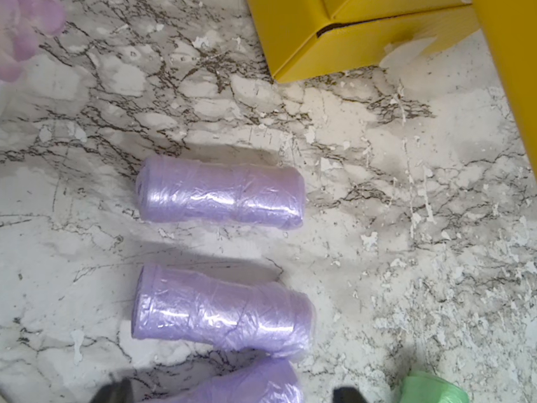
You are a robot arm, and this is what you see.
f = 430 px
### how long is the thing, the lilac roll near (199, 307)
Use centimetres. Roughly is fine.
10

